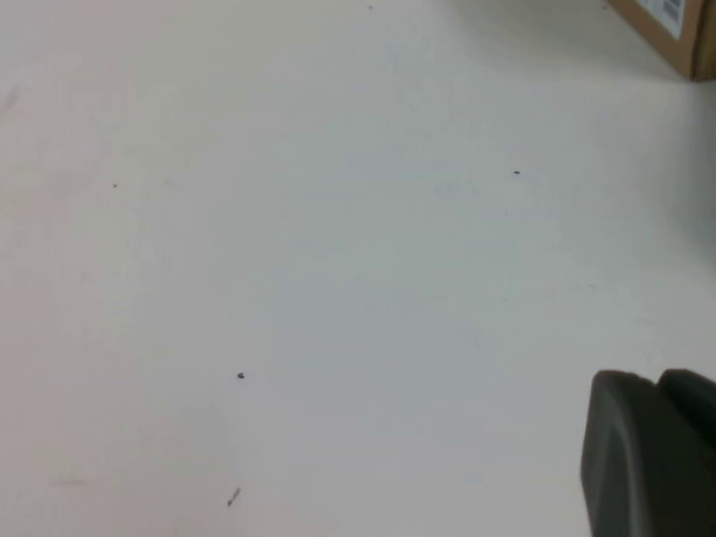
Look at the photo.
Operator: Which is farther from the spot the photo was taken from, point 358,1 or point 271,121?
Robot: point 358,1
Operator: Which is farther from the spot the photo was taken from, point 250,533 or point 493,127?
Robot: point 493,127
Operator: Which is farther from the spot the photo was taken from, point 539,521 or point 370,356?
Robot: point 370,356
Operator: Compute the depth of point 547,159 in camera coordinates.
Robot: 362 mm
